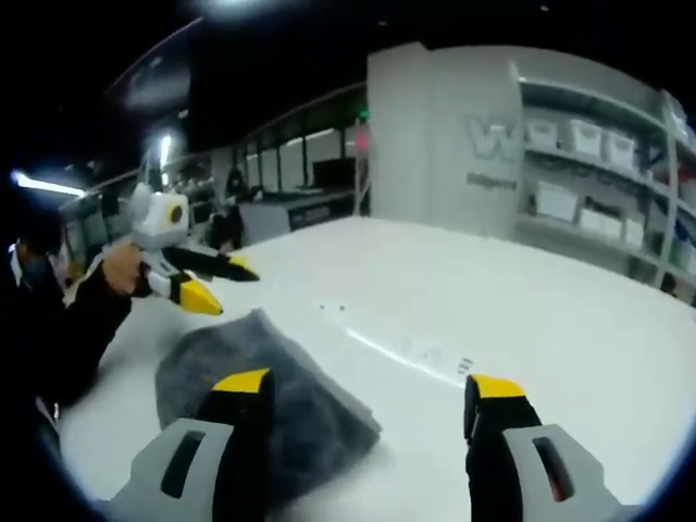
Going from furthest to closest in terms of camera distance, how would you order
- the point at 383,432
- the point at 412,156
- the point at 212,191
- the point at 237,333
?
the point at 212,191, the point at 412,156, the point at 237,333, the point at 383,432

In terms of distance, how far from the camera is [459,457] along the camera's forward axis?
0.133m

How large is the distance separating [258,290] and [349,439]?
0.358 m

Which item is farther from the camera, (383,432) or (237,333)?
(237,333)

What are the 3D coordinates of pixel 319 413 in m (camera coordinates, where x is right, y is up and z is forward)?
(-0.030, -0.098, 0.137)

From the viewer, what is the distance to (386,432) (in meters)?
0.168

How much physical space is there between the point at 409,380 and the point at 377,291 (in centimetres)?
19.5

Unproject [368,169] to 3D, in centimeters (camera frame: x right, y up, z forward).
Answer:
(6.3, 120.2, 248.1)

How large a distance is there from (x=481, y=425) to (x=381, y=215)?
8.835ft

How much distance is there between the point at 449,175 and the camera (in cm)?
216.1

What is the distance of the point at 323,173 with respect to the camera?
11.789 ft

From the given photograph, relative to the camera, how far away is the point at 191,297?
0.161 m

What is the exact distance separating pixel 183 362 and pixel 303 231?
0.718 metres

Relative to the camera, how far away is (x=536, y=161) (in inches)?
60.22

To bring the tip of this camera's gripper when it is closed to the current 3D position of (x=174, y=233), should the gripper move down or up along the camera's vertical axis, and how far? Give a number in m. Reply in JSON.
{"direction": "up", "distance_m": 0.103}

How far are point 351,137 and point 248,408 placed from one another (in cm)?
383.2

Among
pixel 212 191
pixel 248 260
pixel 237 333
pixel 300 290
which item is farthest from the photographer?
pixel 212 191

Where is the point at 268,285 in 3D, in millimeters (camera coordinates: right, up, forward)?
(-190, -25, 436)

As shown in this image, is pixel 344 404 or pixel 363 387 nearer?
pixel 344 404

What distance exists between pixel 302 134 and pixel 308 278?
4342mm

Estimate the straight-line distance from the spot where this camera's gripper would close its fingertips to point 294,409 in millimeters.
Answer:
73

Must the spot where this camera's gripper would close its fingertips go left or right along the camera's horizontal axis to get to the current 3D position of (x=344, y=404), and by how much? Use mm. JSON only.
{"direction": "left", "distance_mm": 24}

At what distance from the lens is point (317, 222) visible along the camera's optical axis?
2.330 m

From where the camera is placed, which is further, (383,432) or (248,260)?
(248,260)

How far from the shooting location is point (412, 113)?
6.478 ft

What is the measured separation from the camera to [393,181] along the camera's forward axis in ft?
7.900

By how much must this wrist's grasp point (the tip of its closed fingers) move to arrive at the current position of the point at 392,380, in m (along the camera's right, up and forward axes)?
(0.020, -0.058, 0.097)
